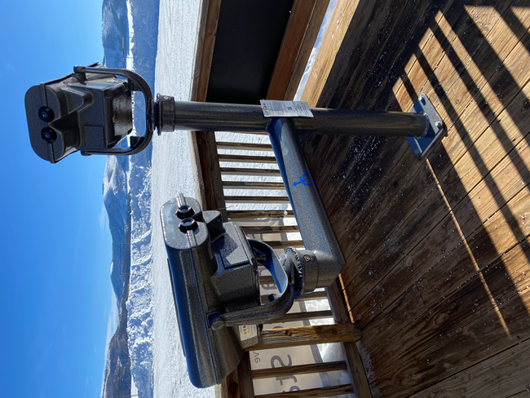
The white label sticker seen at (285, 108): how long? Reply in plain English. The maximum extent of the white label sticker seen at (285, 108) is roughly 0.20 m.
What's the as-the-crow-flies distance from the base plate seen at (433, 126) to the white label sticker seen at (285, 108)? Reply in plain English. The real-world distance between the base plate seen at (433, 126) and the white label sticker seen at (285, 108) is approximately 0.61 m.
Depth estimate for the base plate, please. Reply in plain English. In this image, the depth of the base plate is roughly 1.89 m.
